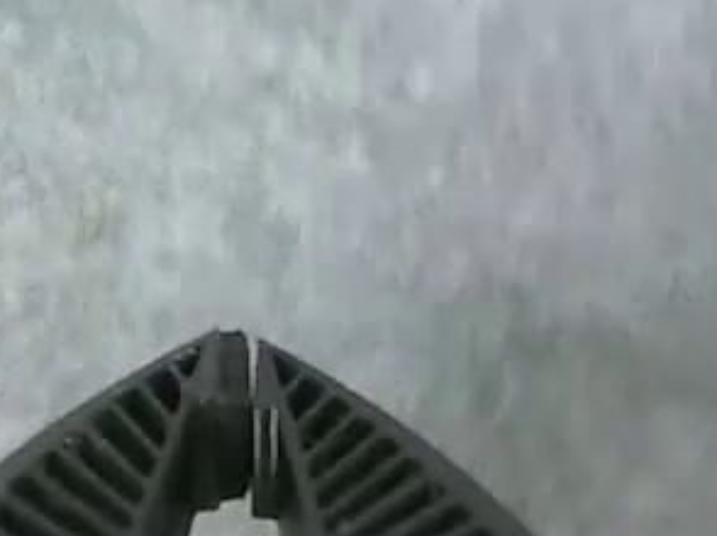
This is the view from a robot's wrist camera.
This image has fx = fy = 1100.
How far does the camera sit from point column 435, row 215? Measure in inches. About 9.1 in from the camera.
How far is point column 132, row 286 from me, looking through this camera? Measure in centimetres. Point column 132, row 286 sits about 22.4 cm away.
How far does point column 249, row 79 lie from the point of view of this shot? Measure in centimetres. Depth: 24.0 cm.
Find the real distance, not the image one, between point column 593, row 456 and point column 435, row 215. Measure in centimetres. It's about 5.7 cm.
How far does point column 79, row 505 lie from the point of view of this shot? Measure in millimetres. Somewhere near 101 mm.
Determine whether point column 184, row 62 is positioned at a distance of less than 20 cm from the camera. no
